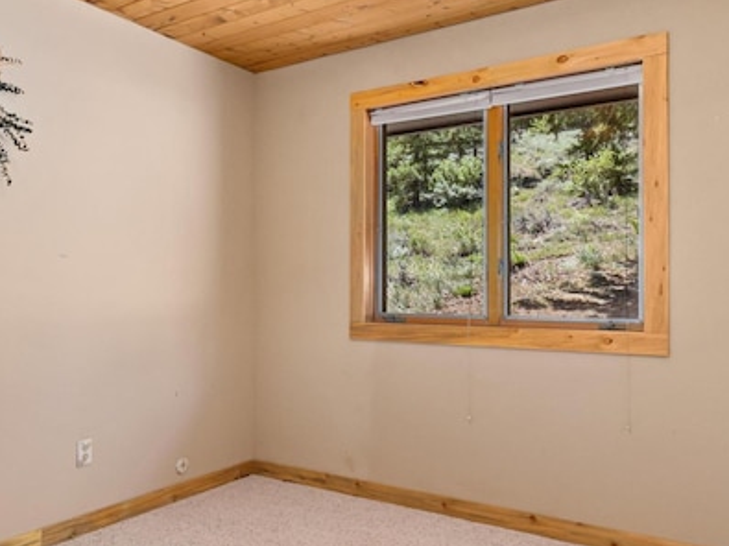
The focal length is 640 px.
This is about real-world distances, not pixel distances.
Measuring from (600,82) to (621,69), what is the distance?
9cm

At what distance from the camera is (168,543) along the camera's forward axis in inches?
109

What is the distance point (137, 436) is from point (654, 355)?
2417mm

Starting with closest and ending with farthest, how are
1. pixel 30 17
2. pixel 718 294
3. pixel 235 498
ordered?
pixel 718 294
pixel 30 17
pixel 235 498

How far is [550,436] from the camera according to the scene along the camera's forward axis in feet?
9.10

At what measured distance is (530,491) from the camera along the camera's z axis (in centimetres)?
281

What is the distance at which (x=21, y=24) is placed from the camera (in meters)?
2.81

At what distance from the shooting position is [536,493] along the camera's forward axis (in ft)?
9.17

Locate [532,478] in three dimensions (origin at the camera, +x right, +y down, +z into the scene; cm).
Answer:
(76, 94, 281)

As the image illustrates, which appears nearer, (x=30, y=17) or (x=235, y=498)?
(x=30, y=17)

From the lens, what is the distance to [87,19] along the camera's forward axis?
121 inches

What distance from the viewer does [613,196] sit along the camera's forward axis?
277 cm

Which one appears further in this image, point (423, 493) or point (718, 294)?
point (423, 493)

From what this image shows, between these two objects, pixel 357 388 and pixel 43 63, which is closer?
pixel 43 63

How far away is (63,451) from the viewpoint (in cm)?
286

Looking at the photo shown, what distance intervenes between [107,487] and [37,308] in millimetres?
893

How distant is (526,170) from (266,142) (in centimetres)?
159

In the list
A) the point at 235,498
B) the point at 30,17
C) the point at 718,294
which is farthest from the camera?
the point at 235,498

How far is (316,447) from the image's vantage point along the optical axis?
3.56 m

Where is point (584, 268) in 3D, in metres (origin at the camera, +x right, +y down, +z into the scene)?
(0.99, -0.02, 2.85)

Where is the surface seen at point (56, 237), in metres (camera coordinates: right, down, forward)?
(-1.31, -0.14, 2.88)

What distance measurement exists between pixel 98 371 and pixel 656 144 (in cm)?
262

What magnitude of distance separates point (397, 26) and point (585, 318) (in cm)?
167
